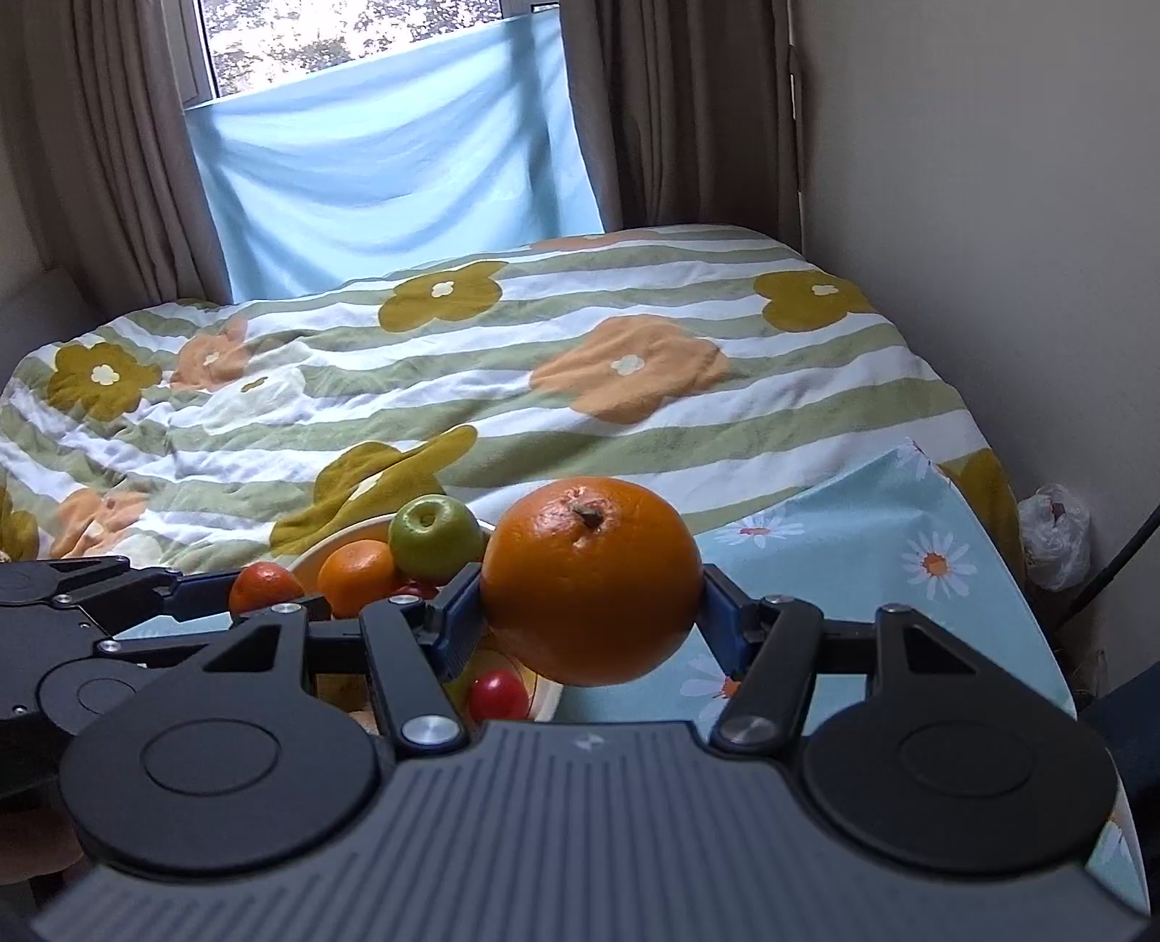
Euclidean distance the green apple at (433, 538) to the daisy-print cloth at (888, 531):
285 mm
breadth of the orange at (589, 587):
51 mm
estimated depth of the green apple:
276 mm
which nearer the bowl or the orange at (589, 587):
the orange
